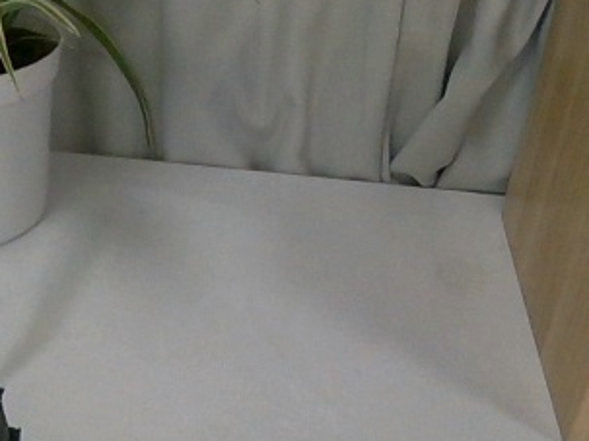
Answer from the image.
[request] What's the distance from my viewpoint to the surface at (280, 96)? Tell me briefly.
[reply] The surface at (280, 96) appears at a camera distance of 0.635m.
[request] What's the distance from my viewpoint to the surface at (269, 135)? Tell me briefly.
[reply] The surface at (269, 135) appears at a camera distance of 0.660m.
[request] What's the distance from my viewpoint to the surface at (34, 257)? Tell me briefly.
[reply] The surface at (34, 257) appears at a camera distance of 0.524m.
[request] What's the distance from my viewpoint to the surface at (150, 358)? Tell me briefly.
[reply] The surface at (150, 358) appears at a camera distance of 0.451m.
[request] What's the distance from my viewpoint to the surface at (28, 309)? Tell me briefly.
[reply] The surface at (28, 309) appears at a camera distance of 0.473m.
[request] What's the distance from my viewpoint to the surface at (570, 426)? Tell me briefly.
[reply] The surface at (570, 426) appears at a camera distance of 0.412m.
